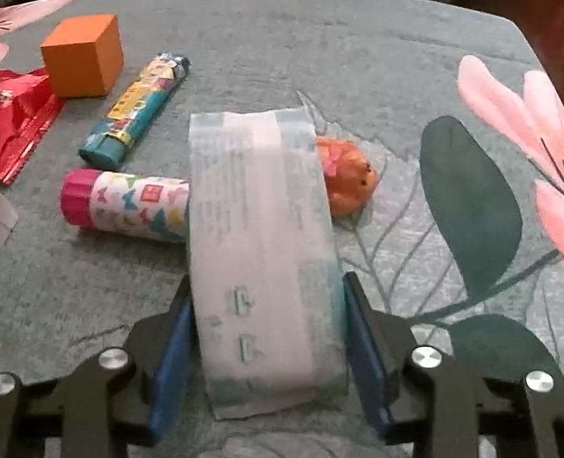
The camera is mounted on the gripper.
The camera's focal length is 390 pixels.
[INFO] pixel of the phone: Not in the image.
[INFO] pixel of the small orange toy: column 349, row 176
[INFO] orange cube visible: Yes.
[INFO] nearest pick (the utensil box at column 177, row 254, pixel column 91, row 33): No utensil box in view.
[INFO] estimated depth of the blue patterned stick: 6.7 inches.
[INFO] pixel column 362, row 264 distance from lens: 5.5 inches.
